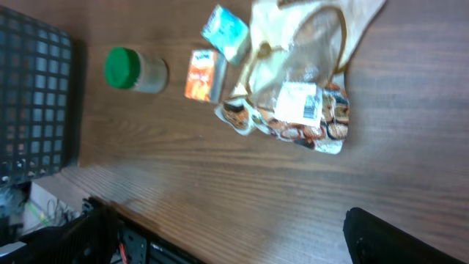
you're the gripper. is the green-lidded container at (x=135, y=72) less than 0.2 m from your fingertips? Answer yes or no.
no

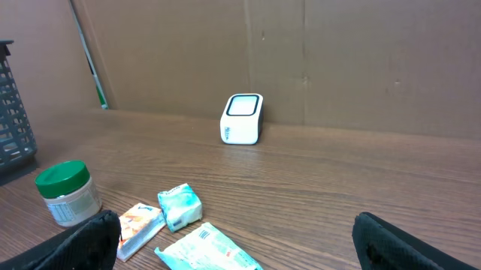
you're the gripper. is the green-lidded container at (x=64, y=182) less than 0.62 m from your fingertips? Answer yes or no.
yes

